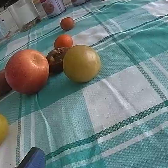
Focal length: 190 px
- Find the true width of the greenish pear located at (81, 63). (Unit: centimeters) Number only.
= 4.9
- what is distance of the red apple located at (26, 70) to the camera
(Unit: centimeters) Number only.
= 22.9
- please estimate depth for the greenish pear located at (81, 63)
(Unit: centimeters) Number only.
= 22.1
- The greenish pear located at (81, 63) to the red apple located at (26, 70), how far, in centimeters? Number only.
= 7.8
